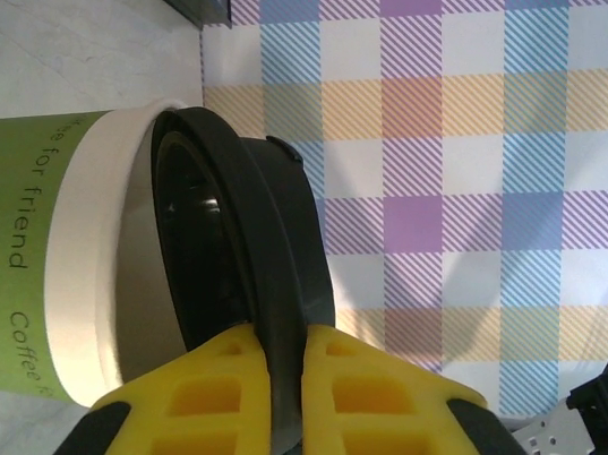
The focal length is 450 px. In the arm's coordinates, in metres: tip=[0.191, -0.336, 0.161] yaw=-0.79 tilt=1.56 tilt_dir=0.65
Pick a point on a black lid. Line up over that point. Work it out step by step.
Black lid: at (254, 230)
Going straight down, the gripper lands at: (87, 361)
Gap right in the image ~ -0.031 m (measured parallel to the ground, though from here the point appears right of the landing spot)
Gap up in the image ~ 0.003 m
Image right, in the arm's axes = (cos(yaw), sin(yaw)) = (cos(-0.79), sin(-0.79)) = (0.704, -0.710)
Image up, in the arm's axes = (-sin(yaw), cos(yaw)) = (0.710, 0.704)
Move = gap right * image right + gap up * image up = -0.031 * (0.704, -0.710) + 0.003 * (0.710, 0.704) = (-0.020, 0.024) m
Target = tip + move = (0.191, -0.336) + (-0.020, 0.024) = (0.171, -0.312) m
Length of the move = sqrt((-0.020)**2 + 0.024**2) = 0.031 m
Lined up before the move (within 0.02 m)? 0.031 >= 0.02, so no
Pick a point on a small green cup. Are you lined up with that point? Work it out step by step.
Small green cup: at (5, 251)
Going straight down, the gripper lands at: (87, 361)
Gap right in the image ~ -0.022 m
Gap up in the image ~ 0.011 m
Image right, in the arm's axes = (cos(yaw), sin(yaw)) = (cos(-0.79), sin(-0.79)) = (0.704, -0.710)
Image up, in the arm's axes = (-sin(yaw), cos(yaw)) = (0.710, 0.704)
Move = gap right * image right + gap up * image up = -0.022 * (0.704, -0.710) + 0.011 * (0.710, 0.704) = (-0.008, 0.023) m
Target = tip + move = (0.191, -0.336) + (-0.008, 0.023) = (0.183, -0.313) m
Length of the move = sqrt((-0.008)**2 + 0.023**2) = 0.024 m
Lined up (within 0.02 m)? 0.024 >= 0.02, so no
